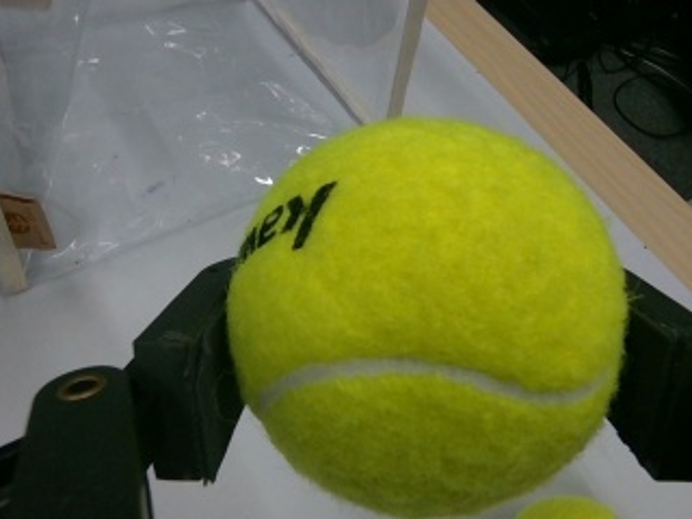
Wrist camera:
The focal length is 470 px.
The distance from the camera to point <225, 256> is 0.28 m.
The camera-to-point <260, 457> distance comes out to 0.23 m.
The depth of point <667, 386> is 0.07 m.
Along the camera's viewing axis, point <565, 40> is 1.43 m out.
